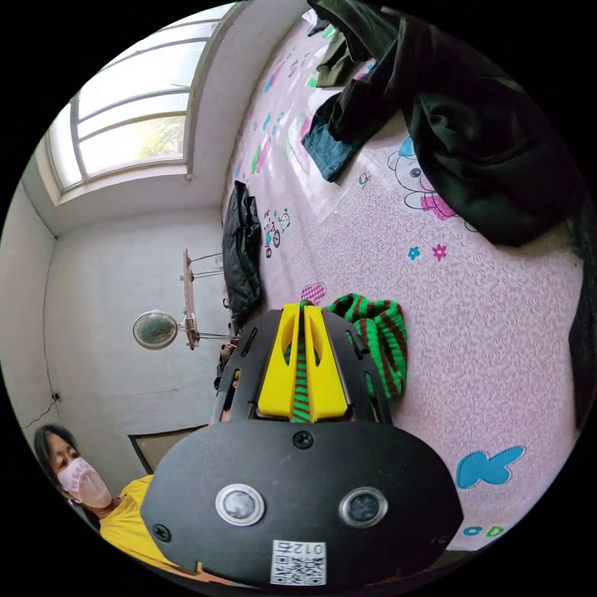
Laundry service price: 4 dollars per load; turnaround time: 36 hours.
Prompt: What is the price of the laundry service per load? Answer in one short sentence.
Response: The laundry service costs 4 dollars per load.

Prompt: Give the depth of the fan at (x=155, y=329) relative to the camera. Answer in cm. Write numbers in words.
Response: sixty-four centimetres

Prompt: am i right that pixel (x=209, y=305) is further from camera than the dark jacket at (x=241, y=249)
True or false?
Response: true

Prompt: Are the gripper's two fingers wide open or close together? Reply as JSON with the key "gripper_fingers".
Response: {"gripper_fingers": "close together"}

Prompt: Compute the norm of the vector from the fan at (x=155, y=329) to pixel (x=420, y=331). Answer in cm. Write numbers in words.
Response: ninety-four centimetres

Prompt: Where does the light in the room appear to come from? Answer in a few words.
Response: Daylight through the window

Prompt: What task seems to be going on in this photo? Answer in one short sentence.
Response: Someone seems to be using a gripper to pick up or tidy clothes.

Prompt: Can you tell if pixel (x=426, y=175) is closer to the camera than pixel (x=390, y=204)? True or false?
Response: true

